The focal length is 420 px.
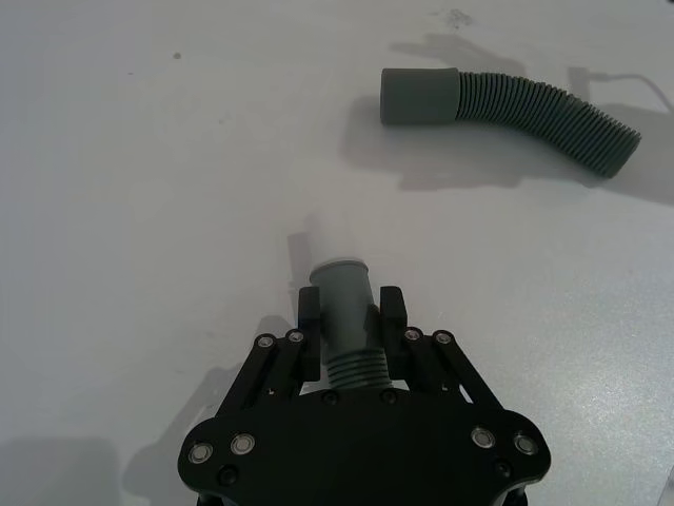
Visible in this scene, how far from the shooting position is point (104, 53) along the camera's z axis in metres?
0.220

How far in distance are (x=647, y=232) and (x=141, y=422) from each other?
25.5 centimetres

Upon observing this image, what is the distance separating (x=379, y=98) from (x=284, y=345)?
16.3 centimetres

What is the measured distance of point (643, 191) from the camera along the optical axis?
0.763 ft

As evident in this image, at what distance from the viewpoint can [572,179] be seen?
230 millimetres

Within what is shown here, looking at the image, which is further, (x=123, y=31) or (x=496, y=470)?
(x=123, y=31)

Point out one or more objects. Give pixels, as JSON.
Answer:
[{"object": "loose pipe", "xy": [515, 100]}]

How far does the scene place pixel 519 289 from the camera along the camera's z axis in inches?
7.59

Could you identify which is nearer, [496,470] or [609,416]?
[496,470]

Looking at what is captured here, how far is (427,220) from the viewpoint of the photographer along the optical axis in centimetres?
20.3

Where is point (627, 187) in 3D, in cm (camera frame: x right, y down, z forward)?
(16.5, -3.8, 23.3)

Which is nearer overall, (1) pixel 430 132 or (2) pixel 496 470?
(2) pixel 496 470

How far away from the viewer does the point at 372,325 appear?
0.506 ft

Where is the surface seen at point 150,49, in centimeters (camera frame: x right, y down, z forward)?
(-10.4, -11.4, 22.9)

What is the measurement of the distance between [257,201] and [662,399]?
0.198 metres

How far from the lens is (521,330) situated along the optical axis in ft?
0.600

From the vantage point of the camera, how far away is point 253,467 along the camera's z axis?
0.090 m

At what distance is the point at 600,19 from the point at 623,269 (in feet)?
0.739
